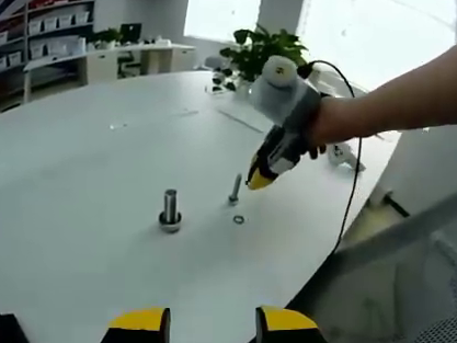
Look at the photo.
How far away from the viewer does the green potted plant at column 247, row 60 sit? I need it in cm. 87.3 cm, roughly.
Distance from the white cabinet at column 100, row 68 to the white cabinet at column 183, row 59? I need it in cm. About 124.3 cm.
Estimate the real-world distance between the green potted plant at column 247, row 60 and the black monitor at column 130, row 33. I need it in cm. Around 334.4 cm, point to point.
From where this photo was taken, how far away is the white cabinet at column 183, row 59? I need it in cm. Somewhere near 296.1 cm.
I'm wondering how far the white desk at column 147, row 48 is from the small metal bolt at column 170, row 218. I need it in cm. Close to 343.6 cm.
